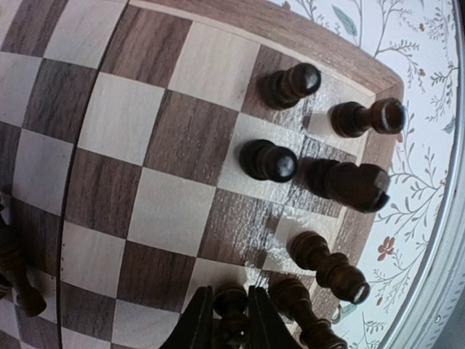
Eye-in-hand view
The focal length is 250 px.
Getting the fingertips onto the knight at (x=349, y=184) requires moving 4.0 centimeters right, 5.0 centimeters up and 0.6 centimeters forward.
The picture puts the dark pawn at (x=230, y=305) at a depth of 9.0 centimeters.
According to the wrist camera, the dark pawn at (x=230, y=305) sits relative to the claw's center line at 0.1 centimeters down.
